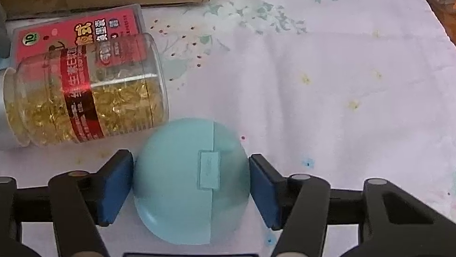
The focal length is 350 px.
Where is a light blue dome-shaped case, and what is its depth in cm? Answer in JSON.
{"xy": [191, 177], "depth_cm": 12.3}
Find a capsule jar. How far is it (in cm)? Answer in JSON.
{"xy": [81, 96], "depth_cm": 14.1}
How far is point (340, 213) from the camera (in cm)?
8.6
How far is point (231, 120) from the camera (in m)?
0.181
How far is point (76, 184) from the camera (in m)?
0.091
